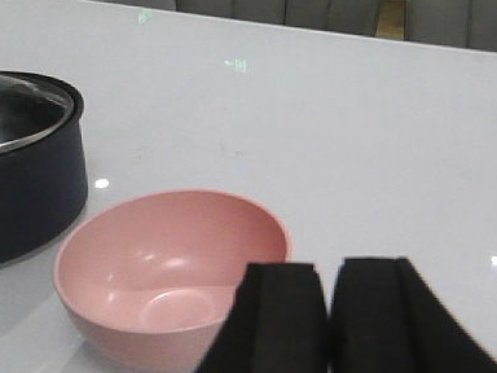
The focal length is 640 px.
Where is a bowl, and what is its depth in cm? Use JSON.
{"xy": [149, 275], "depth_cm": 40.8}
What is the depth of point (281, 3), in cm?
144.4
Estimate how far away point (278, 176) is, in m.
0.567
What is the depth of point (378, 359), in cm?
8.6
